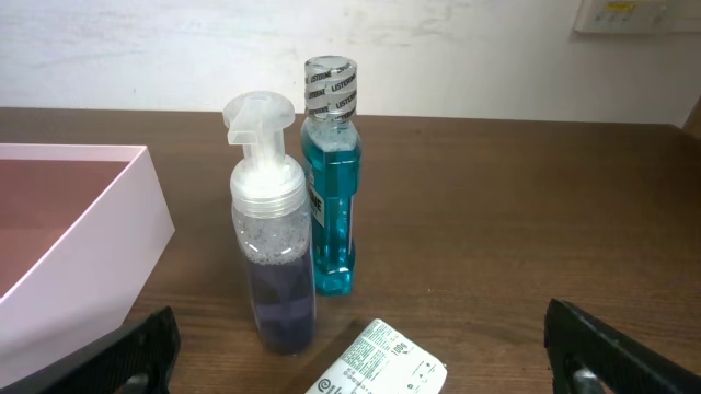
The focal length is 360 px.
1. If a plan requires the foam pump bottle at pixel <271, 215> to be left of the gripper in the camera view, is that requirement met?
yes
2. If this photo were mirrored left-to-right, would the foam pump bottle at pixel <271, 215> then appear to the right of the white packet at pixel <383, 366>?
yes
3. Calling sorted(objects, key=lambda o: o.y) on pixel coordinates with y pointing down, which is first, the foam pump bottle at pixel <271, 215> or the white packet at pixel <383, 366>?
the foam pump bottle
